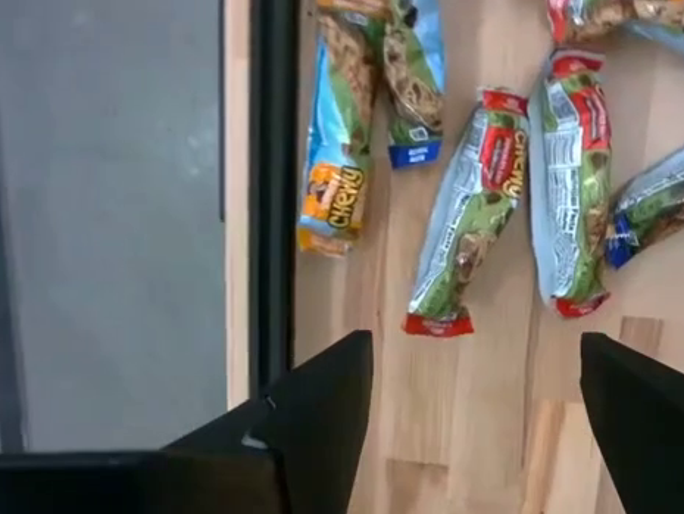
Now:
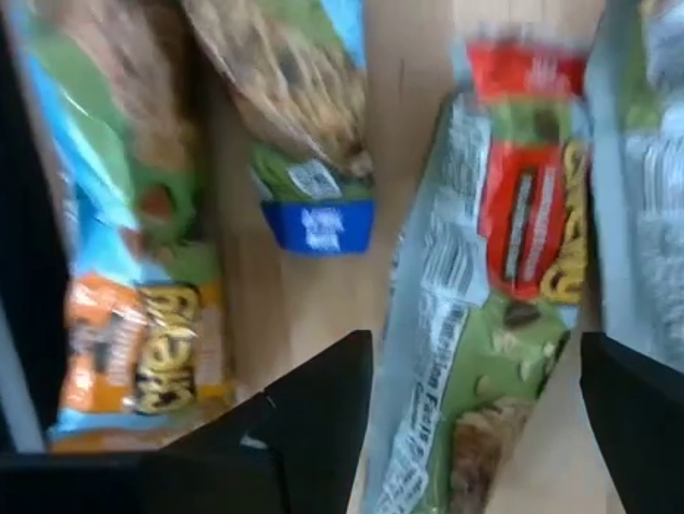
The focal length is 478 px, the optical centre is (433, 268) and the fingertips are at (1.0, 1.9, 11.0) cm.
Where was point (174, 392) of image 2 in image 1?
[343, 217]
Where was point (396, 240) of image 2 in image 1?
[444, 169]
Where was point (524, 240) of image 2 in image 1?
[496, 166]
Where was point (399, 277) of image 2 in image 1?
[444, 184]
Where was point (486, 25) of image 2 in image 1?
[490, 86]
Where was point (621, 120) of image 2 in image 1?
[543, 128]
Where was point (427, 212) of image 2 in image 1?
[460, 156]
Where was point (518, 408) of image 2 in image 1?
[487, 235]
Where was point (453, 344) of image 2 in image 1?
[464, 207]
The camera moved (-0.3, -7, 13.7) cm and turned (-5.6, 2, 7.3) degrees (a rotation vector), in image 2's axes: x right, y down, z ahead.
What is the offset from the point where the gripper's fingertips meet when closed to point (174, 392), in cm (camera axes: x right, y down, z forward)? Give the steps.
In image 1: (343, 217)
Lens distortion: small
Without the rotation = (343, 217) rotated by (5.6, -2, -7.3) degrees = (315, 182)
Disparity in y = 182 − 392 = -210 px
Pixels from centre = 182 − 268 = -86 px
Depth = (focal length × move down − pixels from centre × move ahead) ÷ disparity = (478 × (-7) − (-86) × 13.7) ÷ (-210) = (-3346 − (-1178.2)) ÷ (-210) = -2167.8 ÷ (-210) = 10.3 cm
Right of the camera = (x − centre x) × depth ÷ focal length = (174 − 433) × 10.3 ÷ 478 = -5.6 cm
Down from the camera = (y − centre y) × depth ÷ focal length = (392 − 268) × 10.3 ÷ 478 = 2.7 cm
From the fingertips = (right, down, depth) − fingertips = (-5.6, 2.7, 10.3) − (1.0, 1.9, 11.0) = (-6.6, 0.8, -0.7) cm
Is that point where the fingertips would close? no
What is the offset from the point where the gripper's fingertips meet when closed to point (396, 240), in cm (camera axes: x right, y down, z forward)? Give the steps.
In image 1: (444, 169)
Lens distortion: small
Without the rotation = (444, 169) rotated by (5.6, -2, -7.3) degrees = (411, 120)
Disparity in y = 120 − 240 = -120 px
Pixels from centre = 120 − 268 = -148 px
Depth = (focal length × move down − pixels from centre × move ahead) ÷ disparity = (478 × (-7) − (-148) × 13.7) ÷ (-120) = (-3346 − (-2027.6)) ÷ (-120) = -1318.4 ÷ (-120) = 11.0 cm
Right of the camera = (x − centre x) × depth ÷ focal length = (396 − 433) × 11.0 ÷ 478 = -0.9 cm
Down from the camera = (y − centre y) × depth ÷ focal length = (240 − 268) × 11.0 ÷ 478 = -0.6 cm
From the fingertips = (right, down, depth) − fingertips = (-0.9, -0.6, 11.0) − (1.0, 1.9, 11.0) = (-1.9, -2.5, 0.0) cm
Is that point where the fingertips would close? no
